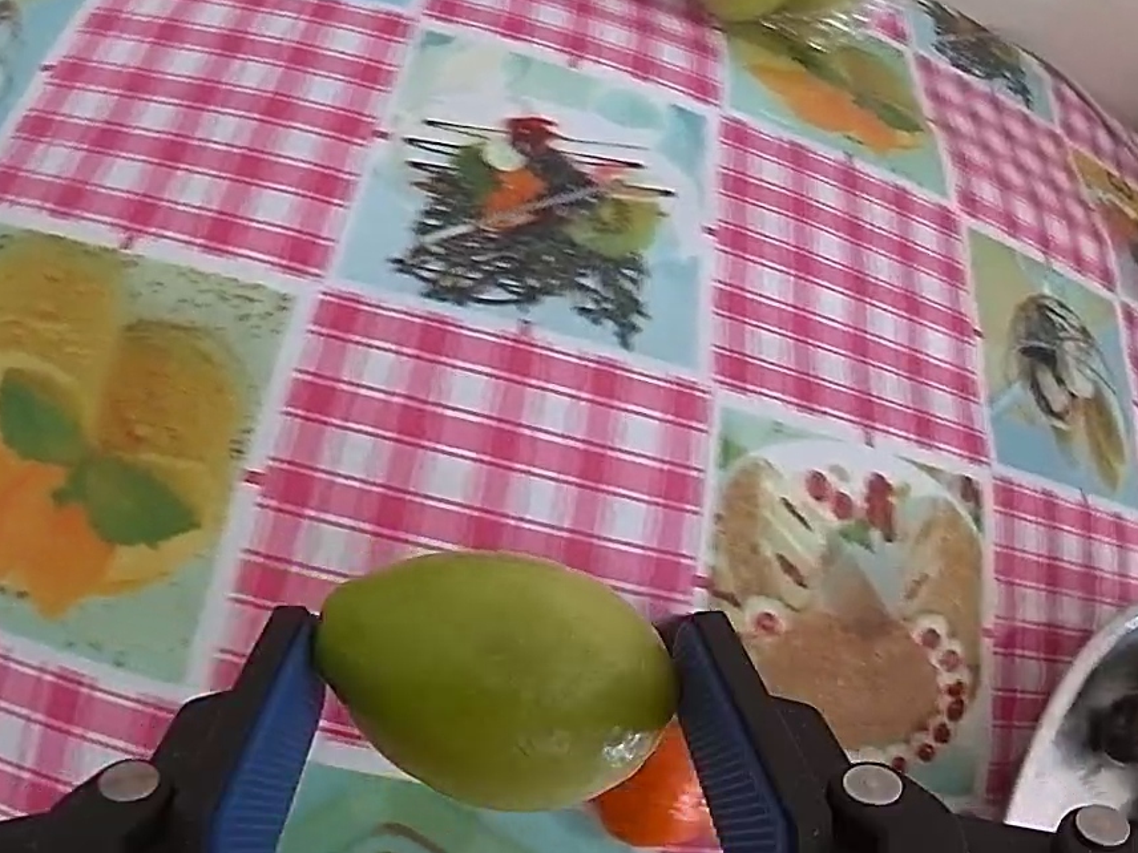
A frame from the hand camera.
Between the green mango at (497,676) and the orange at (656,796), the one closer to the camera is the green mango.
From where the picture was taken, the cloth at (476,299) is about 9 in away.
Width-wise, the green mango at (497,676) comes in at 2 in.
